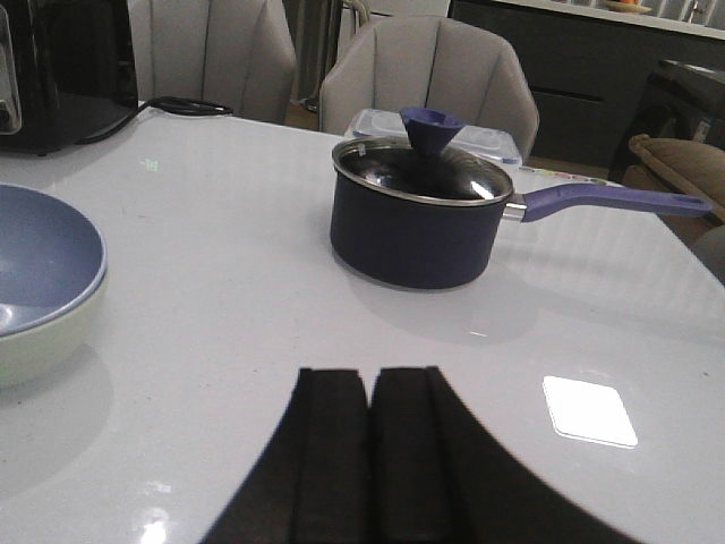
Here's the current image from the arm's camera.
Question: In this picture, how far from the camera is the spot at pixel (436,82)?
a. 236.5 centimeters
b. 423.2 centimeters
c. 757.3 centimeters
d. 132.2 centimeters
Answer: d

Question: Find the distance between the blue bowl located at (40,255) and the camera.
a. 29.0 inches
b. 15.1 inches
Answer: b

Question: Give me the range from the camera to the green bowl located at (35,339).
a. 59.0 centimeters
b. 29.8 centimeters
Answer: b

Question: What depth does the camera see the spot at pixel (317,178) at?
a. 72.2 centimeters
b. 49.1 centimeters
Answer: a

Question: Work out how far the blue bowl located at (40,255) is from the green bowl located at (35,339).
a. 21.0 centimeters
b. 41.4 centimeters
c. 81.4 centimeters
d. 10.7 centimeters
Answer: d

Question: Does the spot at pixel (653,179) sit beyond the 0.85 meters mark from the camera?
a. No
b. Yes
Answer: b

